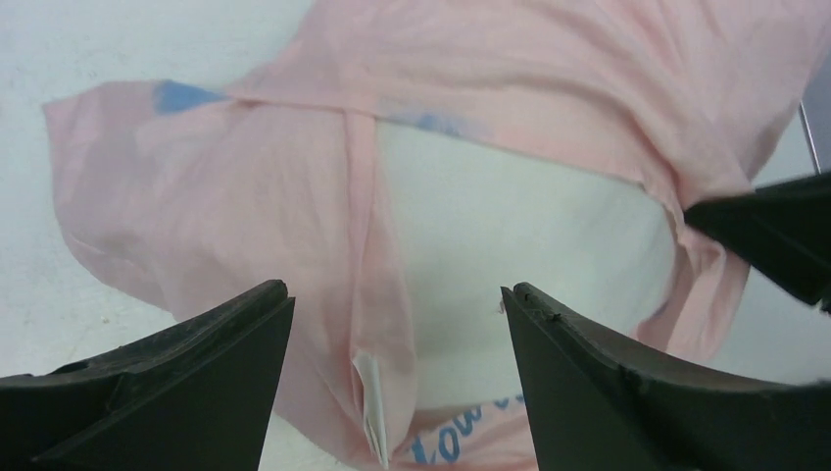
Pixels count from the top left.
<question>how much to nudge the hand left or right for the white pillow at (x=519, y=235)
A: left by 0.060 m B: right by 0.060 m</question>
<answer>B</answer>
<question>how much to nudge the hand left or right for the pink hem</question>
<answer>Left by 0.011 m.</answer>
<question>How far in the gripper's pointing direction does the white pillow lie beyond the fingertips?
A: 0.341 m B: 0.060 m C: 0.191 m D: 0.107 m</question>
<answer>B</answer>
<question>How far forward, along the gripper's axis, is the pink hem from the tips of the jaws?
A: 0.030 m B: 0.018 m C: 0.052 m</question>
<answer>A</answer>
